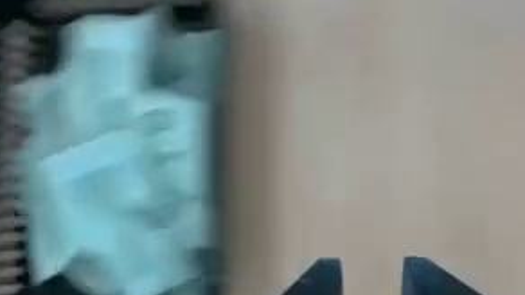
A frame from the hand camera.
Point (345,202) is 0.000m above the table.
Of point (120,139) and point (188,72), point (188,72) is lower.
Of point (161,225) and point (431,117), point (161,225) is higher.
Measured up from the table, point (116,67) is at 0.043m.
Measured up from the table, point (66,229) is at 0.037m.
